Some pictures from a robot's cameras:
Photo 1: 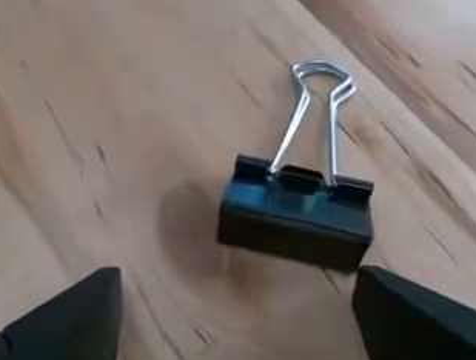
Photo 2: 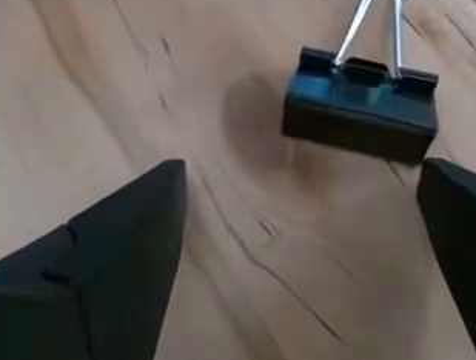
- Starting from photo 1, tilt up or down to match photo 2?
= down
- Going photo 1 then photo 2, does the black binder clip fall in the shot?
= no
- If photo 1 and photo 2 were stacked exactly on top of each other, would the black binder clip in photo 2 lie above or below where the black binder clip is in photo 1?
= above
